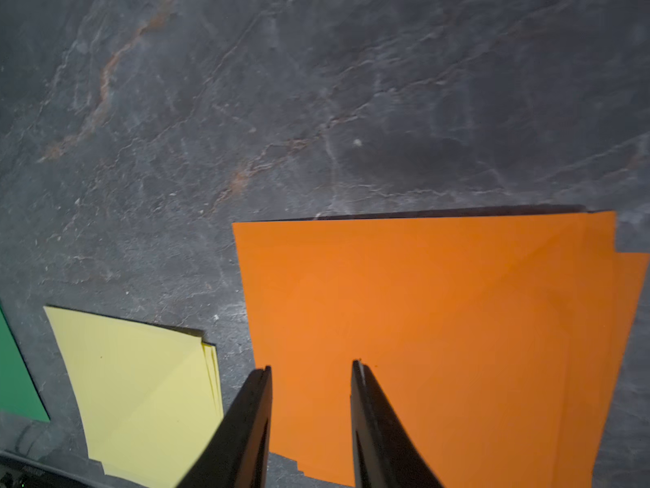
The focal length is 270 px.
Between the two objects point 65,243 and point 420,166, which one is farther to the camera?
point 65,243

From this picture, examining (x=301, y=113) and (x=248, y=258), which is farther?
(x=248, y=258)

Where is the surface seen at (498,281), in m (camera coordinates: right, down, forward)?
(0.094, 0.019, 0.156)

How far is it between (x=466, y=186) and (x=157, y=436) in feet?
1.14

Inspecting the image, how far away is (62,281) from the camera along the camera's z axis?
243 mm

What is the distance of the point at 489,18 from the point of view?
12.3cm

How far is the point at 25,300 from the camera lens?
267mm

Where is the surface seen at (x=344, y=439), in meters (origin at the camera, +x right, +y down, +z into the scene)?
(0.014, 0.140, 0.216)

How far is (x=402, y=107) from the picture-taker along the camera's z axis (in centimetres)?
14.1

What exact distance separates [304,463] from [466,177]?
24.1cm

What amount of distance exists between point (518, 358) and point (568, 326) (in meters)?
0.03

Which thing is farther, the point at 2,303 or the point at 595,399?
the point at 2,303

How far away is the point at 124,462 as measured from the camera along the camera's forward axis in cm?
30.5

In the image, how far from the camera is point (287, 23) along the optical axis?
0.459 ft

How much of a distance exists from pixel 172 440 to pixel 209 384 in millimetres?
97

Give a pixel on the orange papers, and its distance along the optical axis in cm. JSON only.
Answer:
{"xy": [449, 330], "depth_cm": 17.0}

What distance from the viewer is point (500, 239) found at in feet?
0.49

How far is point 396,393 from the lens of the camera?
0.632 feet
